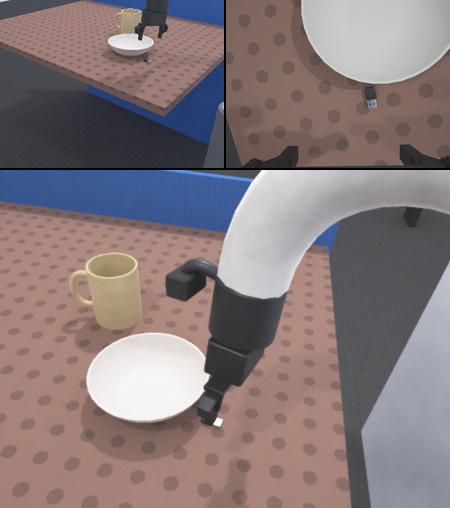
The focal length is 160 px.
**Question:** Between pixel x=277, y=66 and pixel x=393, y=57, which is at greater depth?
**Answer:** Pixel x=277, y=66 is the farther one.

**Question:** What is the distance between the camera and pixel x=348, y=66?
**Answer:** Estimated at 193 mm.

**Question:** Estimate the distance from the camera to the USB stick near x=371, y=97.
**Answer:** It's roughly 214 mm from the lens.

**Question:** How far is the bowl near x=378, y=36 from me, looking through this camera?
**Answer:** The bowl near x=378, y=36 sits about 212 mm away.

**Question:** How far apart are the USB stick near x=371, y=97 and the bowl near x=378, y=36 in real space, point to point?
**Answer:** That's roughly 81 mm.

